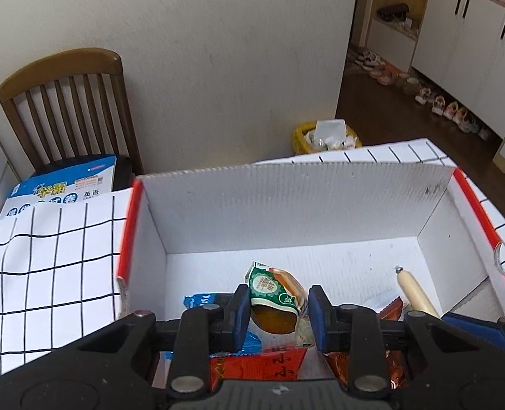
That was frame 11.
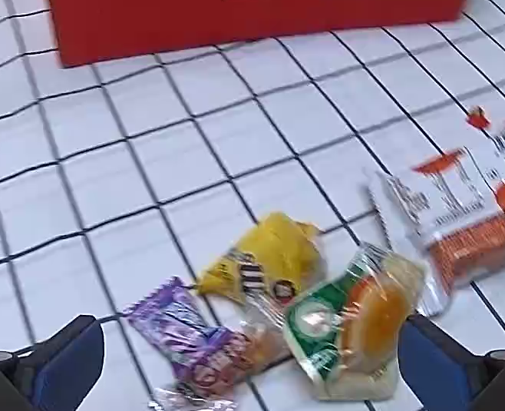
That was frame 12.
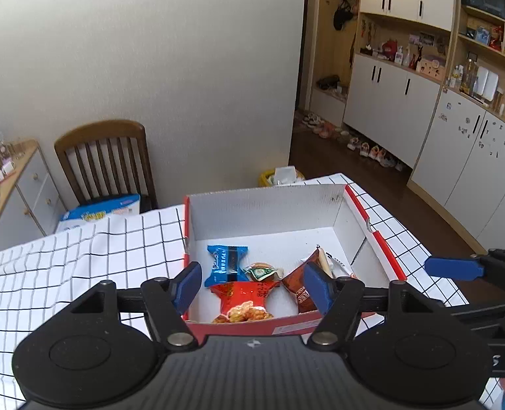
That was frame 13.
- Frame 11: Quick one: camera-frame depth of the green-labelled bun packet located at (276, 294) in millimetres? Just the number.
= 139
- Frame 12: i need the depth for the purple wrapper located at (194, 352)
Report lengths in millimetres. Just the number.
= 214
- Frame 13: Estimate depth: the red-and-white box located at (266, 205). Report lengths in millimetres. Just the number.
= 409
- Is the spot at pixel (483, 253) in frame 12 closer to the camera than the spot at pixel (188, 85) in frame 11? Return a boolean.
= true
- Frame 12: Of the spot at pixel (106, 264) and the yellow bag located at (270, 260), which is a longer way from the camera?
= spot at pixel (106, 264)
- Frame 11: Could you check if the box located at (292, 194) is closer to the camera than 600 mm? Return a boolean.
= true
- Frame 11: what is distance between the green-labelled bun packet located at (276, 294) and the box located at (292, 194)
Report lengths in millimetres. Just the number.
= 125
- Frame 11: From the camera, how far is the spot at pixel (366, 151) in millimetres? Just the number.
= 409
